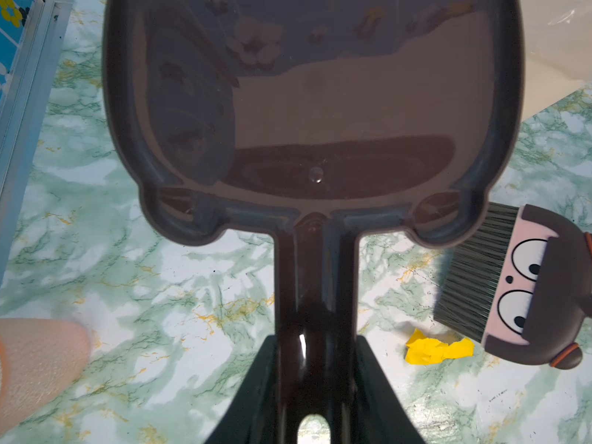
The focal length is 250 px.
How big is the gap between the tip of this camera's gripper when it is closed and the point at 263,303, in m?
0.195

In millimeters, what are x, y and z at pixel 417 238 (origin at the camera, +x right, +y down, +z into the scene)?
(42, 5, 84)

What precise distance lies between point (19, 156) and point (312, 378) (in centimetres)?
39.4

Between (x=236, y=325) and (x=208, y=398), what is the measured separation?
6.5cm

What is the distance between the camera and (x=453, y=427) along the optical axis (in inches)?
10.91

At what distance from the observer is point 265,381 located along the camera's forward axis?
7.0 centimetres

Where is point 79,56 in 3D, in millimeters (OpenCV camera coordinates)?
(-269, -194, 319)

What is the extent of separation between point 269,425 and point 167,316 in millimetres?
244

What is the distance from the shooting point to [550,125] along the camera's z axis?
1.279 ft

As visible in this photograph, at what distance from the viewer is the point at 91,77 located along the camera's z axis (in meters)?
0.316

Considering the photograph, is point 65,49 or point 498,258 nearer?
point 498,258

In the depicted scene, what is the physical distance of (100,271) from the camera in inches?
10.77

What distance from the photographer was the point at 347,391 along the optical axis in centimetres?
7.8

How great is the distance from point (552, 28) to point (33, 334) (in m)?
0.434

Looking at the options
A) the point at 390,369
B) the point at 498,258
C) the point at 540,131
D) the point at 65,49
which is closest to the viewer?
the point at 498,258

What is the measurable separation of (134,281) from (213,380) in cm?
12.4

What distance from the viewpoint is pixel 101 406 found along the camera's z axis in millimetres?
251

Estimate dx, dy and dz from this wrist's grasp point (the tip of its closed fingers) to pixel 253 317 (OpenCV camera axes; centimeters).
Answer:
(-5.1, 5.1, 18.3)

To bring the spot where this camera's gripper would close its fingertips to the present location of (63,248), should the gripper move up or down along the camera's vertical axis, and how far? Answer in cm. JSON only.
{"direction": "up", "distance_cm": 2.1}

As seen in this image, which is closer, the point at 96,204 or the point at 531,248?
the point at 531,248

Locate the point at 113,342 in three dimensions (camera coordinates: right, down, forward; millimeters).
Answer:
(-175, 108, 262)

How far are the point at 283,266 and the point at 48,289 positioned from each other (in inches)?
11.87

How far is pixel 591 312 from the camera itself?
7.91 inches

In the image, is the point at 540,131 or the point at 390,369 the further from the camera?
the point at 540,131

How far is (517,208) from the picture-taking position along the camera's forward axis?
244mm

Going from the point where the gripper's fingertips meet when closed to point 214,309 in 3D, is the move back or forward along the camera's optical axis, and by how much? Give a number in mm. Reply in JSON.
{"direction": "forward", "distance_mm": 180}

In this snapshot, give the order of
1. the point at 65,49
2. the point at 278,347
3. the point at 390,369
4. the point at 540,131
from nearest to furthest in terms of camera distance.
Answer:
the point at 278,347, the point at 390,369, the point at 65,49, the point at 540,131
